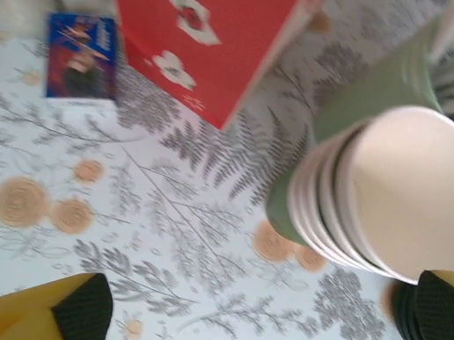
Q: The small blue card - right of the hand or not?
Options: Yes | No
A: No
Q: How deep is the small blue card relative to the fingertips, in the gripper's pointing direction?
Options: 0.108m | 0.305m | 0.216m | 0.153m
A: 0.216m
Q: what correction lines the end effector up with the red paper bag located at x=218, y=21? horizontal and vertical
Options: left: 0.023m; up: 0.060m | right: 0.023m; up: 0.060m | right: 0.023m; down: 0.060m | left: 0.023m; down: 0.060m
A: left: 0.023m; up: 0.060m
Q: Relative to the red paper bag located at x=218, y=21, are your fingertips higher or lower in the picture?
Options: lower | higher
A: lower
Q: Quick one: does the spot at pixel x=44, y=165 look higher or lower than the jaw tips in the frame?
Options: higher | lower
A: higher
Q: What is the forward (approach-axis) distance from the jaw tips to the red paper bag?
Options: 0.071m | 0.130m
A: 0.130m
